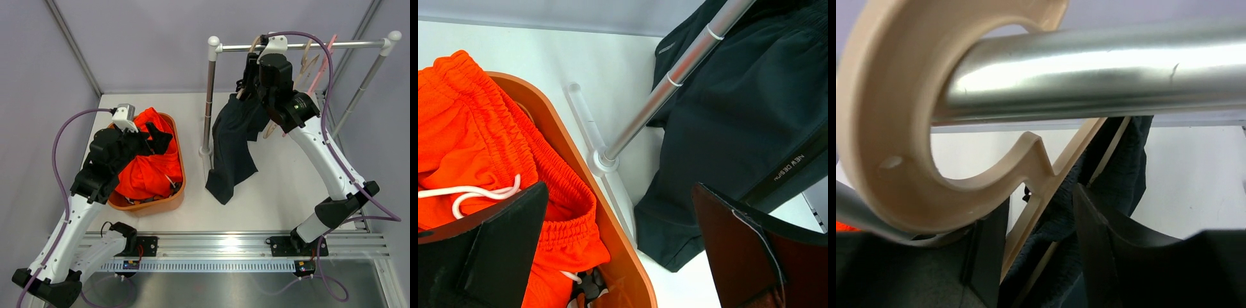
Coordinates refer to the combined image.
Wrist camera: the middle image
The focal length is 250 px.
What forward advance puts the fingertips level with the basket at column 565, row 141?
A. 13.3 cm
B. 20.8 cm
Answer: A
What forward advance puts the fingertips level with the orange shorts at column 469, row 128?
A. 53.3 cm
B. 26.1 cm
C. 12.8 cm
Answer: C
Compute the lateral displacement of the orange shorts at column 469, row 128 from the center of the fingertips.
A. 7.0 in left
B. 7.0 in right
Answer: A
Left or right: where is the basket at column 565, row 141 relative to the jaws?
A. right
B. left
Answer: B
